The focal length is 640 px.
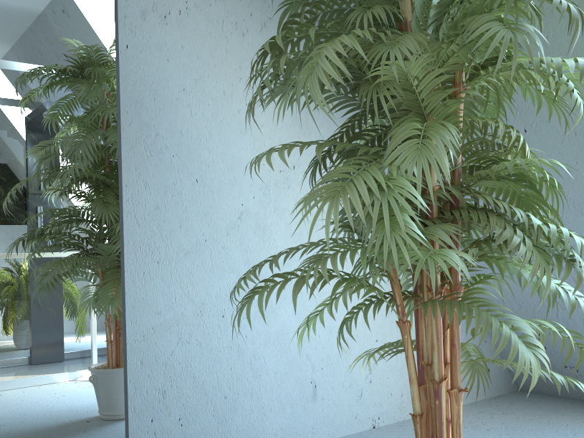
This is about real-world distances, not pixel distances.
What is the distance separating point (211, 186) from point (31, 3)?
2.79 ft

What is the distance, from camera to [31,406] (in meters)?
2.00

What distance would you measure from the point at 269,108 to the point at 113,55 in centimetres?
65

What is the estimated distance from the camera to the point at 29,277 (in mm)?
2023

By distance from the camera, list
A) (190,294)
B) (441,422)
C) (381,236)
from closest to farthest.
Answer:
(381,236) < (441,422) < (190,294)

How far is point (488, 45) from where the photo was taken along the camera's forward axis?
146 cm

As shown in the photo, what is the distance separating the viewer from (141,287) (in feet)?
7.30

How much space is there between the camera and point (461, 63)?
1.55 meters

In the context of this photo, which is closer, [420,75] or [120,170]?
[420,75]

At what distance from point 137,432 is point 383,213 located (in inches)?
56.5

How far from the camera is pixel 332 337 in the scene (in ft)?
8.91

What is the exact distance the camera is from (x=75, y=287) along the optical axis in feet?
6.91

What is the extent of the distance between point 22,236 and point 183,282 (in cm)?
57

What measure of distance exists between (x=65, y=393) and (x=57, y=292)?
329 mm

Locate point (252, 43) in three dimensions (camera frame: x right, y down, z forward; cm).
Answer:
(-16, -71, 257)

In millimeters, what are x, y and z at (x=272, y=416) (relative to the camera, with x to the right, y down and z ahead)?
(-77, 784, 2510)

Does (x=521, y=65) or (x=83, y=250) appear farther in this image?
(x=83, y=250)

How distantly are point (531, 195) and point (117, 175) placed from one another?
1365mm

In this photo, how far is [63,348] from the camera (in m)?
2.07

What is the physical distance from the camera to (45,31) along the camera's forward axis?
6.92ft

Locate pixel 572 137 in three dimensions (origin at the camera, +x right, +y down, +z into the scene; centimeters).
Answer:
(103, -30, 231)

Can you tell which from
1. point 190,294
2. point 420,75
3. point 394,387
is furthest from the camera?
point 394,387
